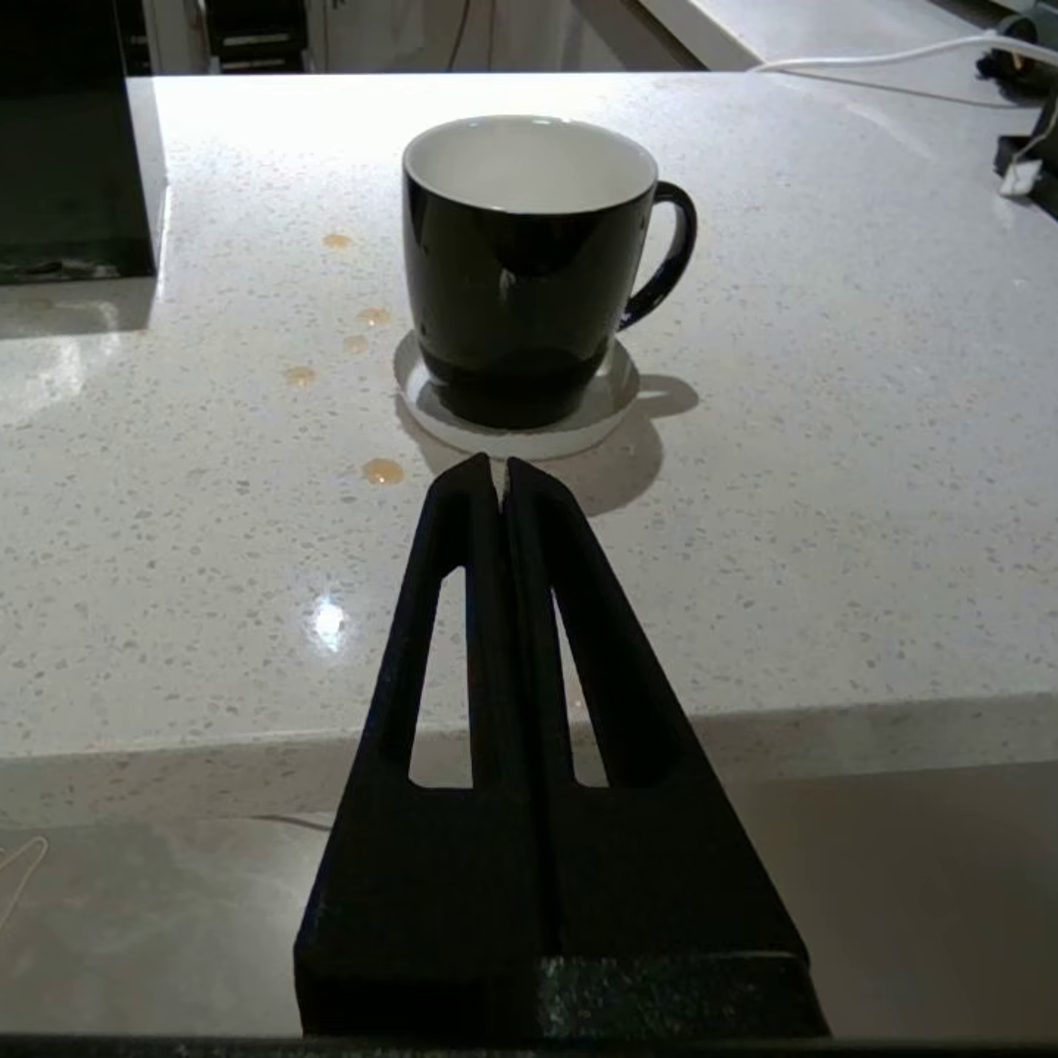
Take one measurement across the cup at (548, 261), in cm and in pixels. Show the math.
Real span ≈ 12.3 cm
Edges: (548, 116), (548, 423)
Span in the image = 423 − 116 = 307 px
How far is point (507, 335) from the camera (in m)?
0.348
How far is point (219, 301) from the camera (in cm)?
46.9
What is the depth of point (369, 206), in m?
0.553
